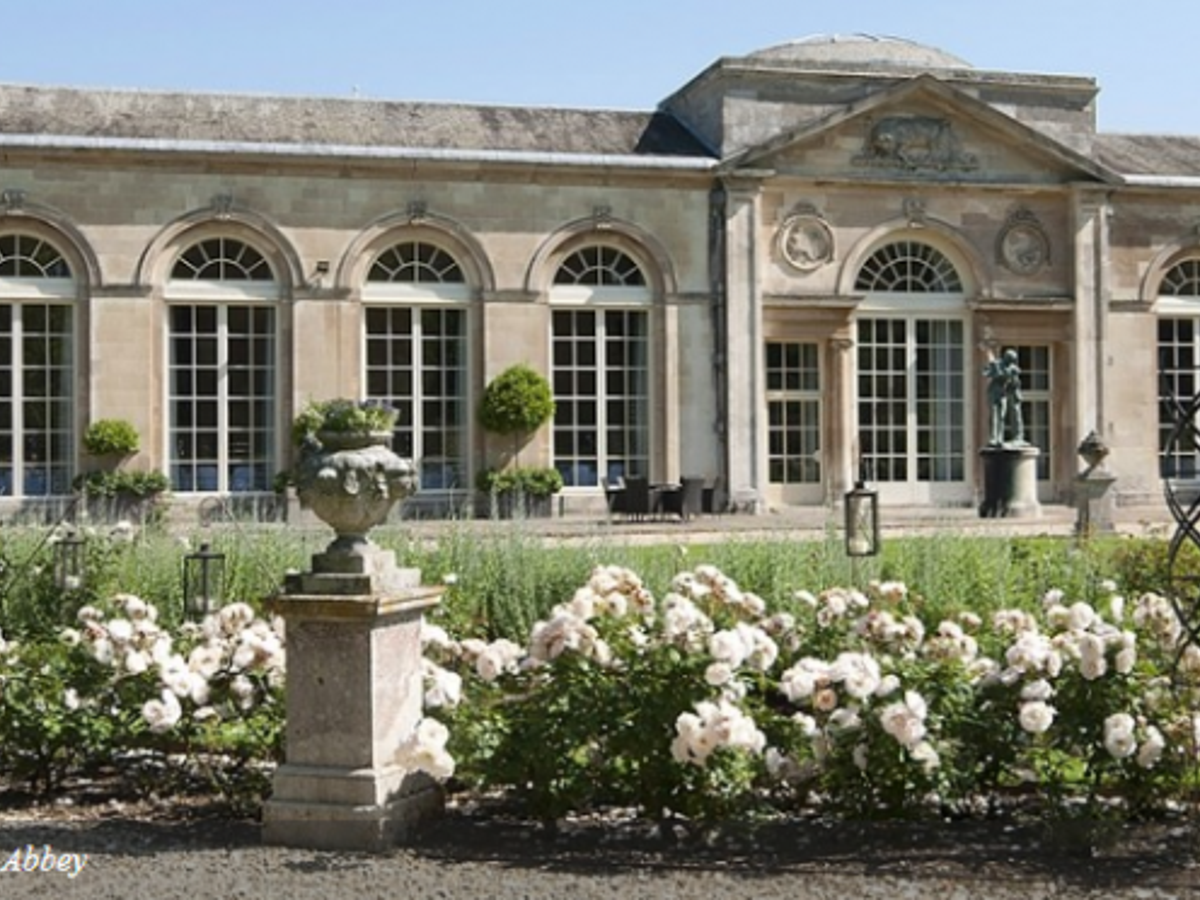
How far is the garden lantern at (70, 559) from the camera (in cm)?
970.3
